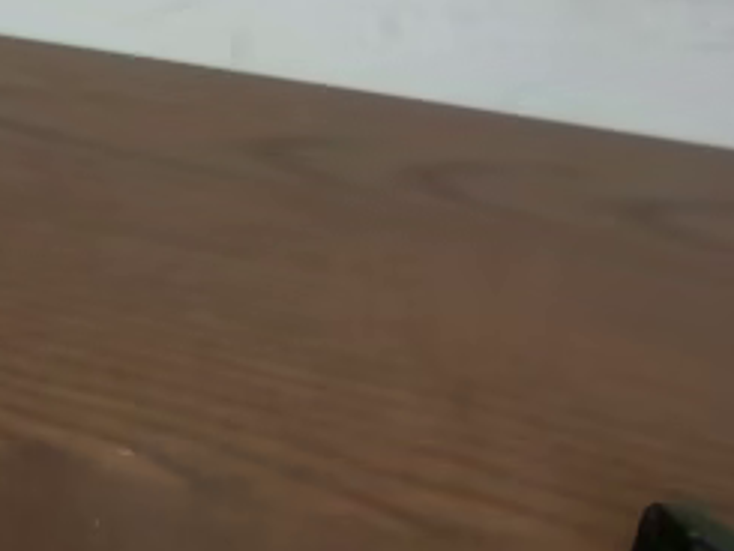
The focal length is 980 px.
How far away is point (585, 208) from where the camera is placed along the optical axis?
547 mm

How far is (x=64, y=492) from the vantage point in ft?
1.01

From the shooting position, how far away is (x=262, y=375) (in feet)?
1.24

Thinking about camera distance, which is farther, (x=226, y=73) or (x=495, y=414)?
(x=226, y=73)

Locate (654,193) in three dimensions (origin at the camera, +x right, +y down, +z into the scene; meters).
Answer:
(0.153, -0.047, 0.580)

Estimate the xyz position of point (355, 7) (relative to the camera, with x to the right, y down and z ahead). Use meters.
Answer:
(-0.008, -0.163, 0.596)

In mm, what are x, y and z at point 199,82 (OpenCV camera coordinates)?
(-104, -120, 594)

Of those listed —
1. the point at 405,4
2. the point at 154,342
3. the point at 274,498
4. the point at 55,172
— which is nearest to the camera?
the point at 274,498

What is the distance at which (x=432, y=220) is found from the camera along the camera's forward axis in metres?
0.51

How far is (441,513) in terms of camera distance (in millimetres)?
342

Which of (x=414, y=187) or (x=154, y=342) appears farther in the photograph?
(x=414, y=187)

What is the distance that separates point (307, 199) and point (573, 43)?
214mm

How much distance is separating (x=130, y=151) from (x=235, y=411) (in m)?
0.20

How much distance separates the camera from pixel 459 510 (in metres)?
0.34

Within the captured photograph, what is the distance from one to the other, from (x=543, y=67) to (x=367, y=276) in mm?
236

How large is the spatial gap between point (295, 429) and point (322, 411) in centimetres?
1.5

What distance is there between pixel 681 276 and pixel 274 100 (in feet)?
0.79

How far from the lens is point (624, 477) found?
14.88 inches

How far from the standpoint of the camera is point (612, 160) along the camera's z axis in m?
0.60

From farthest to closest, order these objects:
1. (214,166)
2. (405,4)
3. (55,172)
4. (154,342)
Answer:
(405,4) → (214,166) → (55,172) → (154,342)

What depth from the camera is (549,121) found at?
2.096 ft

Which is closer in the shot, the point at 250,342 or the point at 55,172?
the point at 250,342

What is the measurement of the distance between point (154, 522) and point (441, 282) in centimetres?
19.7
